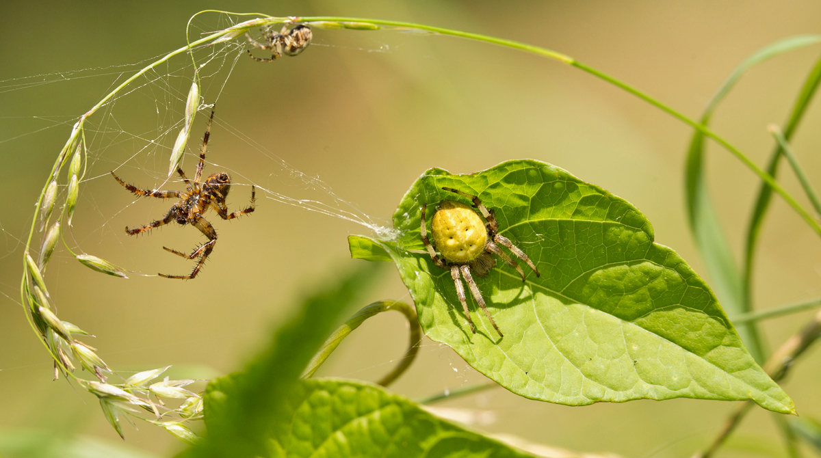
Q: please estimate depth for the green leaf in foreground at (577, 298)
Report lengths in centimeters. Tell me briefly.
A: That's 6.4 cm.
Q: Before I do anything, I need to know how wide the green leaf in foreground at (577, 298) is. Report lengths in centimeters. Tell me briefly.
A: Something like 2.6 cm.
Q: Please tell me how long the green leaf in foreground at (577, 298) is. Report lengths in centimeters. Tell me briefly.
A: Estimated 5.2 cm.
